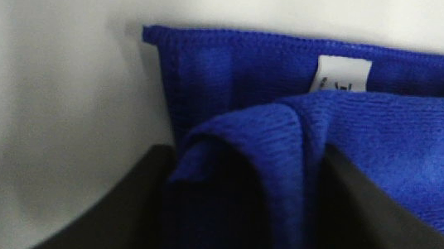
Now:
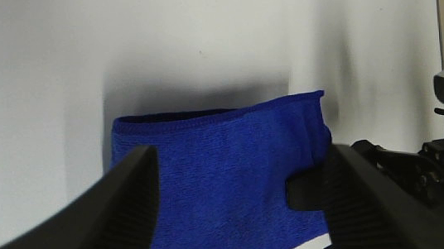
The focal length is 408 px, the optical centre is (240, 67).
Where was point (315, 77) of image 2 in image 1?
out of view
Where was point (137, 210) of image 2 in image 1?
on the gripper
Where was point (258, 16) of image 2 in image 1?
out of view
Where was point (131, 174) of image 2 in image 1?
on the gripper
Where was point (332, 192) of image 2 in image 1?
on the gripper
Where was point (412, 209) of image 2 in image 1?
on the gripper
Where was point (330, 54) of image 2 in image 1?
out of view
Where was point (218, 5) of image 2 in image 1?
out of view
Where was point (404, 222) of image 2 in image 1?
on the gripper
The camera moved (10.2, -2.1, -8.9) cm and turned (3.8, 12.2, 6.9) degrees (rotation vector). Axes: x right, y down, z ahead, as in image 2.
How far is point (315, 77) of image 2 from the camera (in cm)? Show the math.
Match in image 1: out of view, so can't triangulate
Estimated depth ≈ 36.6 cm
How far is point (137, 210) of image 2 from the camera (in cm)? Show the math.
Match in image 1: it moves with the camera, so can't triangulate
Estimated depth ≈ 9.9 cm
